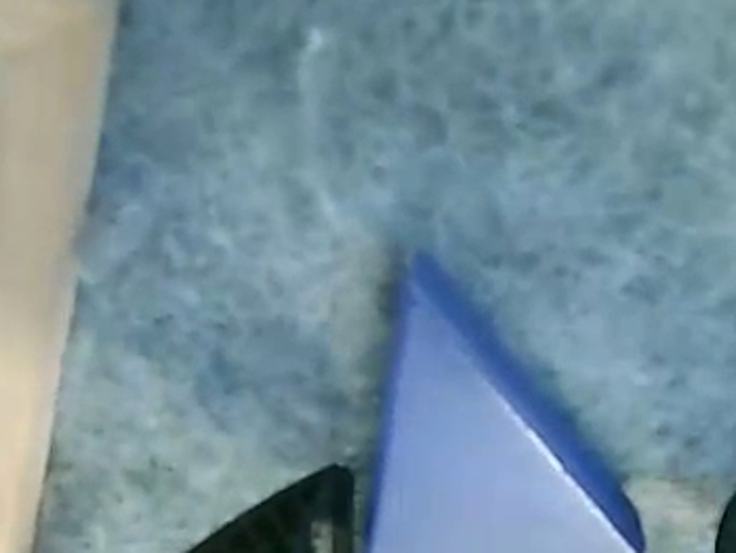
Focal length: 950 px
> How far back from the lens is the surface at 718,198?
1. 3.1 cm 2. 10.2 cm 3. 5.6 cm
2.
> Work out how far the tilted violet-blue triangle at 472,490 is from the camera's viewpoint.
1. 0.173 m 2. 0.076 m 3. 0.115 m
3.
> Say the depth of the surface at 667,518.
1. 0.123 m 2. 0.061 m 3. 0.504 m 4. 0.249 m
1.
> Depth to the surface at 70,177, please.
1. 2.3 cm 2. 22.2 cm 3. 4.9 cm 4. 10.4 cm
4.
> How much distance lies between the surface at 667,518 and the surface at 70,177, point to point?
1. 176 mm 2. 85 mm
2.
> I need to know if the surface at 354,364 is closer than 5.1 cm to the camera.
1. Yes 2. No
2.
